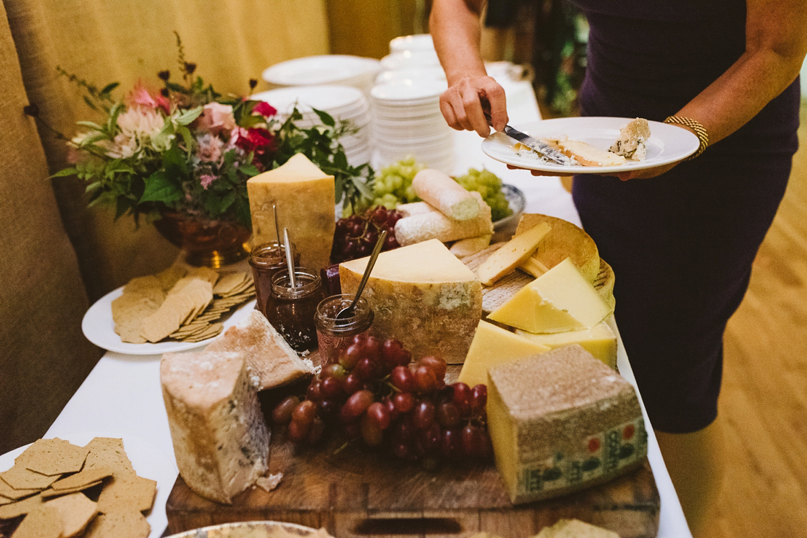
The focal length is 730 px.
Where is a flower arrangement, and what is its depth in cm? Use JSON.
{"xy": [194, 148], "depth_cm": 100.5}
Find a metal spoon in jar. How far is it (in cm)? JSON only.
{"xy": [364, 277], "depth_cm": 73.6}
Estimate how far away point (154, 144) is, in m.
0.99
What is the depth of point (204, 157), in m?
1.00
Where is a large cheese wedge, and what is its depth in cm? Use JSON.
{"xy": [561, 424], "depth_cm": 60.8}
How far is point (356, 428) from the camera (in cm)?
68.0
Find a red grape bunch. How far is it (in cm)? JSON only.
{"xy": [390, 404], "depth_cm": 66.7}
